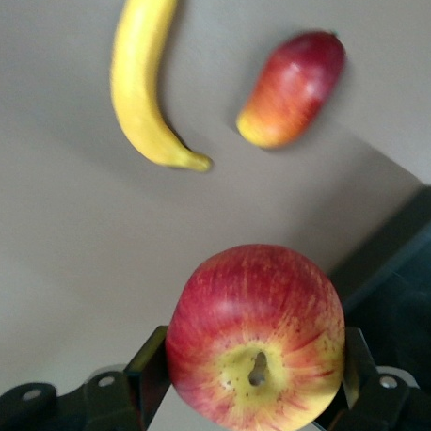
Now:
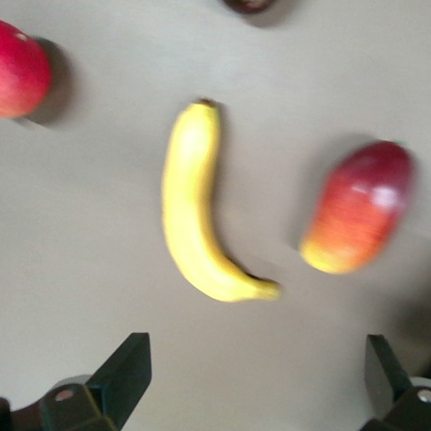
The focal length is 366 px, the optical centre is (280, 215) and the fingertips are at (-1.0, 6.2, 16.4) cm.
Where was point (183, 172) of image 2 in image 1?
[136, 23]
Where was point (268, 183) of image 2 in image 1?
[216, 60]
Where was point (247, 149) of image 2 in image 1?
[200, 23]
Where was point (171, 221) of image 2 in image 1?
[118, 72]
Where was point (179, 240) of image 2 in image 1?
[123, 92]
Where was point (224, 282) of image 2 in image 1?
[159, 144]
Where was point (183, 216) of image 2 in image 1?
[131, 68]
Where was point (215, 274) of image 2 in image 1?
[152, 134]
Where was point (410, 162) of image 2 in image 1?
[343, 52]
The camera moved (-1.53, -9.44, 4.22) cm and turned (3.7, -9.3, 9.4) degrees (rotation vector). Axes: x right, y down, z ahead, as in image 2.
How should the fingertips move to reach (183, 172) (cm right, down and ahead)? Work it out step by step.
Match in image 1: (136, 23)
Lens distortion: small
Without the rotation = (136, 23) rotated by (-3.7, 9.3, -9.4) degrees = (179, 80)
Disparity in y = 80 - 172 = -92 px
Pixels from centre = 80 - 215 = -135 px
Depth = (focal length · move down - pixels from centre · move ahead) / disparity = (366 · (-9.44) - (-135) · 4.22) / (-92) = (-3455.04 - (-569.7)) / (-92) = -2885.34 / (-92) = 31.4 cm
Right of the camera = (x - centre x) · depth / focal length = (183 - 280) · 31.4 / 366 = -8.3 cm
Down from the camera = (y - centre y) · depth / focal length = (172 - 215) · 31.4 / 366 = -3.7 cm
Offset = (right, down, depth) - fingertips = (-8.3, -3.7, 31.4) - (-1.0, 6.2, 16.4) = (-7.3, -9.9, 15.0) cm
Between the fingers? no
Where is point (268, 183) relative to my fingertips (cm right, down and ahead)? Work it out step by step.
Match in image 1: (216, 60)
Lens distortion: small
Without the rotation = (216, 60) rotated by (-3.7, 9.3, -9.4) degrees = (255, 97)
Disparity in y = 97 - 183 = -86 px
Pixels from centre = 97 - 215 = -118 px
Depth = (focal length · move down - pixels from centre · move ahead) / disparity = (366 · (-9.44) - (-118) · 4.22) / (-86) = (-3455.04 - (-497.96)) / (-86) = -2957.08 / (-86) = 34.4 cm
Right of the camera = (x - centre x) · depth / focal length = (268 - 280) · 34.4 / 366 = -1.1 cm
Down from the camera = (y - centre y) · depth / focal length = (183 - 215) · 34.4 / 366 = -3.0 cm
Offset = (right, down, depth) - fingertips = (-1.1, -3.0, 34.4) - (-1.0, 6.2, 16.4) = (-0.1, -9.2, 18.0) cm
Between the fingers? no
